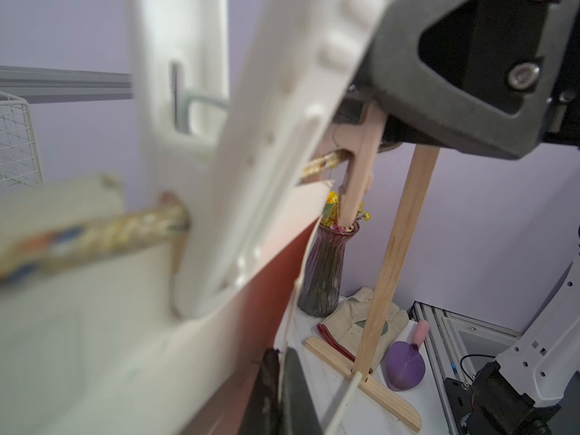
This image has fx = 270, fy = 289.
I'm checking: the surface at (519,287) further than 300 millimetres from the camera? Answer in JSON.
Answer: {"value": true}
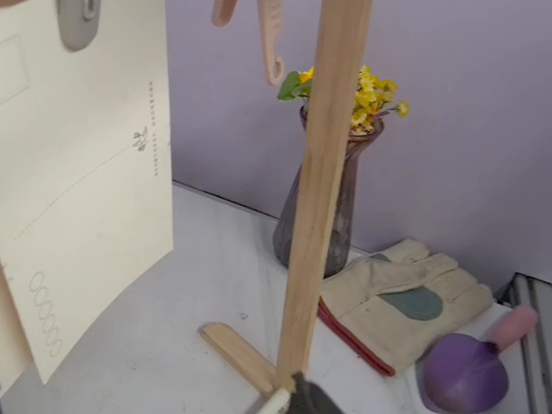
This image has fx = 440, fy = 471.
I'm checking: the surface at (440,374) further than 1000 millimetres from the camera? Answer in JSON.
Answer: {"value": false}
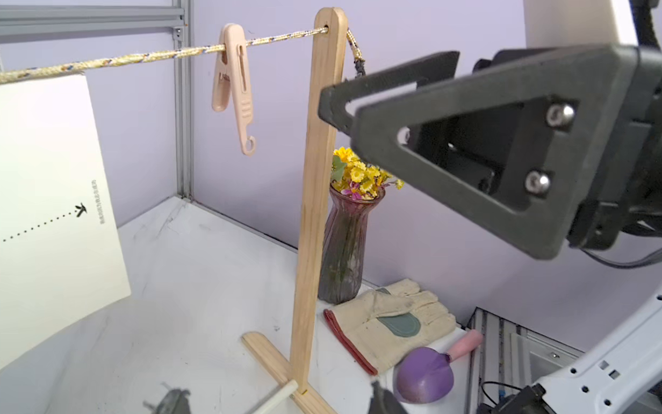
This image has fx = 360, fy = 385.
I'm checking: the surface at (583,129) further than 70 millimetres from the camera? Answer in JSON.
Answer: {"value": true}
